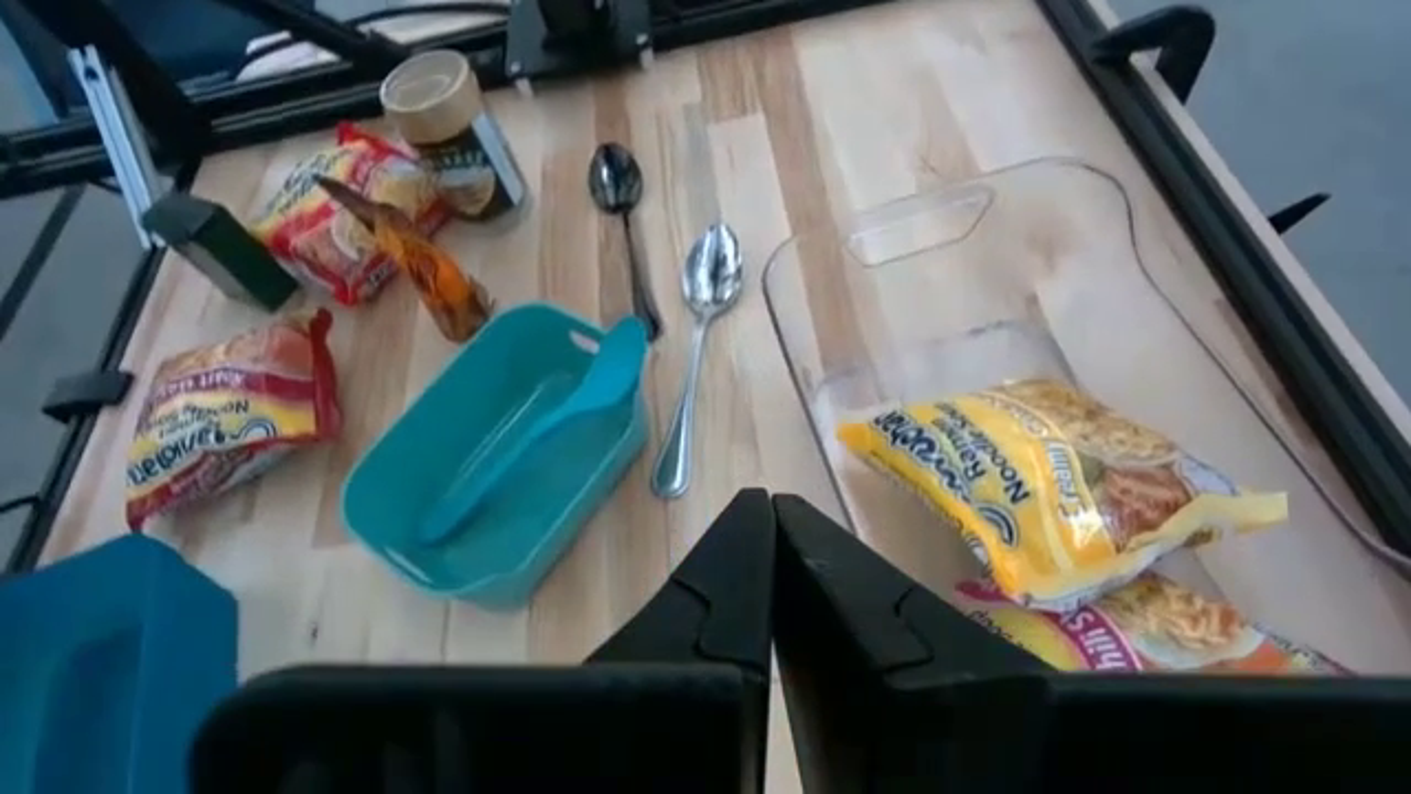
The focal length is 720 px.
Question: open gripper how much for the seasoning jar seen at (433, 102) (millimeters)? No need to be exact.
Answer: 51

